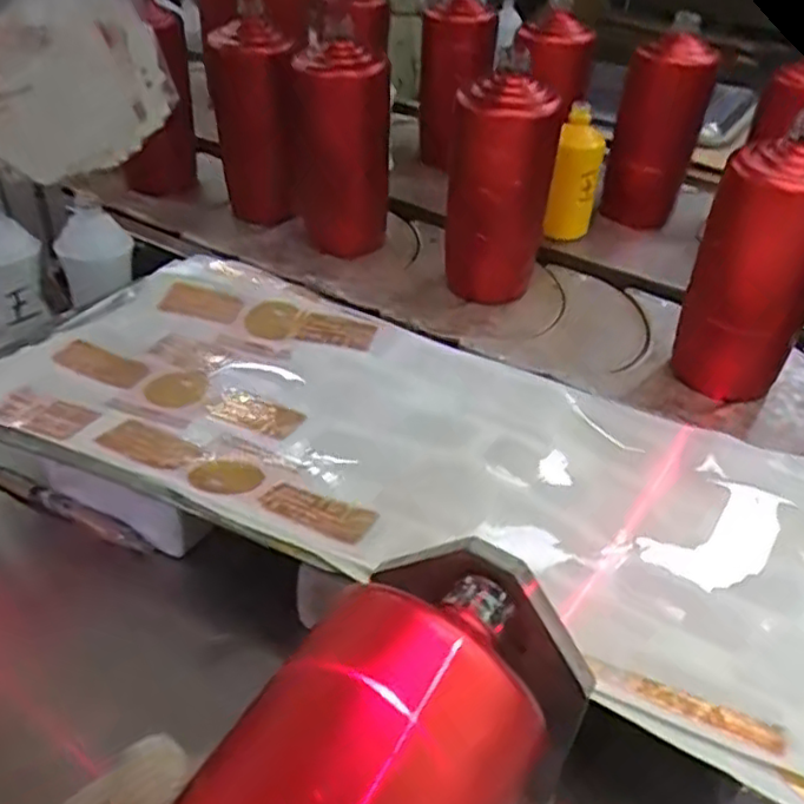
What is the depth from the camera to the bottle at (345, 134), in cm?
70.6
